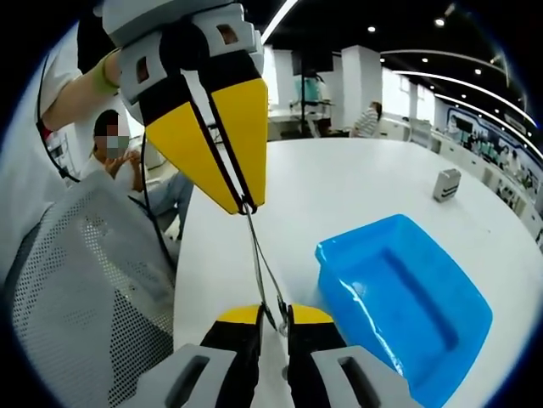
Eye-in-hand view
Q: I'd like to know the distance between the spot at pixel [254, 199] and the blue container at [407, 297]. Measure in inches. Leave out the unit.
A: 7.2
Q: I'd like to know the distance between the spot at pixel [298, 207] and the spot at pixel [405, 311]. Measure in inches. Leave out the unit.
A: 8.2
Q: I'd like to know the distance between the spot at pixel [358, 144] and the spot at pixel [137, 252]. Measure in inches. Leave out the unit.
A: 29.5
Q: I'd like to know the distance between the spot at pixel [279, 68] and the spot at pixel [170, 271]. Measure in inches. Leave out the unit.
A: 188.1
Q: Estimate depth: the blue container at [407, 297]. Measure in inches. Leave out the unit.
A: 5.2
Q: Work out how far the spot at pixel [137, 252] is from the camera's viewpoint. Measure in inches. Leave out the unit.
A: 6.2
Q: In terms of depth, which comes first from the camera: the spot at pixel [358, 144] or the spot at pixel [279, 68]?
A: spot at pixel [358, 144]
